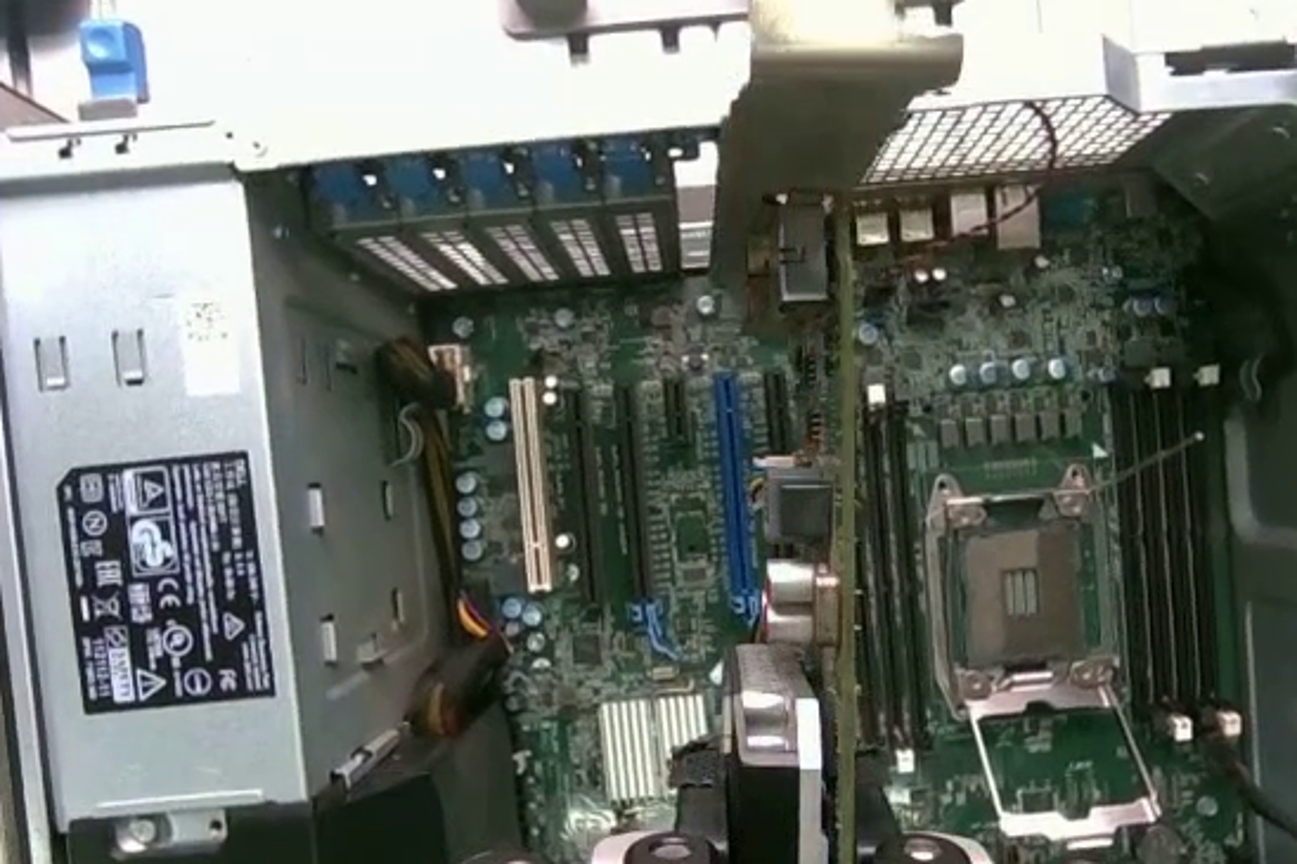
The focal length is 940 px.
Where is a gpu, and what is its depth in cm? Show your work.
Location: (775, 775)
Edge pixels: (729, 838), (821, 833)
Size in the image = sqrt((821 - 729)^2 + (838 - 833)^2) = 92 px
Physical size: about 1.2 cm
Distance = focal length * physical size / size in the image = 940 * 1.2 / 92 = 12.3 cm
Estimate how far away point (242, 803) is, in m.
0.242
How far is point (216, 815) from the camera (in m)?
0.243
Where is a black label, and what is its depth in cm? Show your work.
Location: (171, 583)
Edge pixels: (151, 462), (180, 705)
Size in the image = sqrt((180 - 151)^2 + (705 - 462)^2) = 245 px
Physical size: about 6.3 cm
Distance = focal length * physical size / size in the image = 940 * 6.3 / 245 = 24.2 cm
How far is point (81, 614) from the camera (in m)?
0.238
